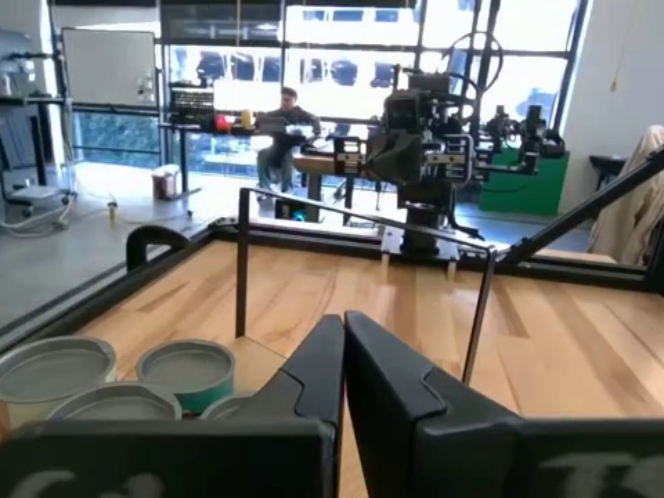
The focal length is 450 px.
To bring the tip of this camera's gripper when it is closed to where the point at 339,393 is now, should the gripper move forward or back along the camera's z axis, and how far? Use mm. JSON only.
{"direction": "back", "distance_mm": 42}

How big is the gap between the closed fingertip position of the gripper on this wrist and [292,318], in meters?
0.435

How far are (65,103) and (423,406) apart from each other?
4.984 m

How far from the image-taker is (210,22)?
3.835 metres

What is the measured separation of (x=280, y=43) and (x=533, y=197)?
8.468ft

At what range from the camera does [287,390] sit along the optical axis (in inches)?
2.60

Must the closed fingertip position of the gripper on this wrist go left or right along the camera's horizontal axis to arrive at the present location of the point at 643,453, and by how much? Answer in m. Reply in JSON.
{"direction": "right", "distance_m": 0.023}

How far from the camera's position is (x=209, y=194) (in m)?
4.218

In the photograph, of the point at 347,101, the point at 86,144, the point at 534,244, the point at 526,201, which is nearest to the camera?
the point at 534,244

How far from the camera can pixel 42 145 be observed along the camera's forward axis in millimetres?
4006

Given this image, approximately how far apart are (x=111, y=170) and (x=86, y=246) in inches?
64.95

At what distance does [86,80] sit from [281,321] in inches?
186.28

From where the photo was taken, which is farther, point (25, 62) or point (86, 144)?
point (86, 144)

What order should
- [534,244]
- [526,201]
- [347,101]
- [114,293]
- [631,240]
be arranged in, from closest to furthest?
1. [114,293]
2. [534,244]
3. [631,240]
4. [347,101]
5. [526,201]

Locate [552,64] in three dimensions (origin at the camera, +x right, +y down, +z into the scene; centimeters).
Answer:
(182.2, -153.2, 385.4)

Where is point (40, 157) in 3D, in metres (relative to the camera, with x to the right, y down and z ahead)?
(-2.710, -0.856, 3.960)

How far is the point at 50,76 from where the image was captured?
4188 millimetres

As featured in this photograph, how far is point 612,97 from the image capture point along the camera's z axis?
3.837 metres

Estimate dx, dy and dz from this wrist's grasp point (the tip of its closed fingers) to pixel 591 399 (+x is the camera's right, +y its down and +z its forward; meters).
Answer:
(0.240, 0.121, 0.325)

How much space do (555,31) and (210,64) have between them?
9.516 feet

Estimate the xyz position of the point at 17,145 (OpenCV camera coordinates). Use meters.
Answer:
(-2.830, -0.927, 3.807)

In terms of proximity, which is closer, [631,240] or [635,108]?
[631,240]

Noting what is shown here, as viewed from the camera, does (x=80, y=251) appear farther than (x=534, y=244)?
Yes

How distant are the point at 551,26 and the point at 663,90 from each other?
101.2cm

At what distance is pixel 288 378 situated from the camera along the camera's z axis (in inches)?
2.77

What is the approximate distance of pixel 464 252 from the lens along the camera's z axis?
767 millimetres

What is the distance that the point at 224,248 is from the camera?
764mm
